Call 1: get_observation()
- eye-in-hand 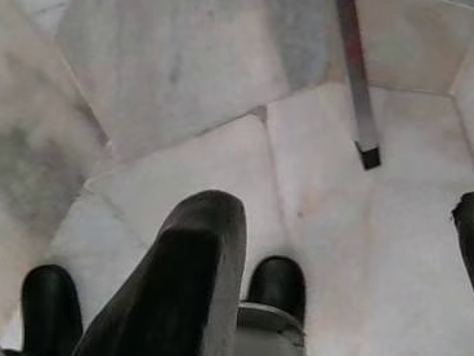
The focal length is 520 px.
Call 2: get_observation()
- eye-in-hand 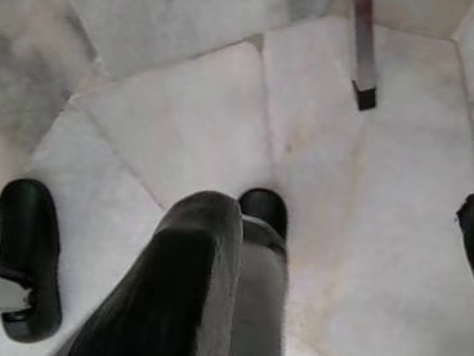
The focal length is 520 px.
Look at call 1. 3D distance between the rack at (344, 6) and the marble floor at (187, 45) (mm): 286
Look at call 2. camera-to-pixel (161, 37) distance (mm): 640
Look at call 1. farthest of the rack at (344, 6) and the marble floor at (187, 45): marble floor
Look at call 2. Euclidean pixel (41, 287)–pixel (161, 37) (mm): 327
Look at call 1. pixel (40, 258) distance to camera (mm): 686
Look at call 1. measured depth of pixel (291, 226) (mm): 640
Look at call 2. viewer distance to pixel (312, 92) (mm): 620
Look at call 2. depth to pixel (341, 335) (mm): 626
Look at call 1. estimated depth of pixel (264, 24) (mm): 660
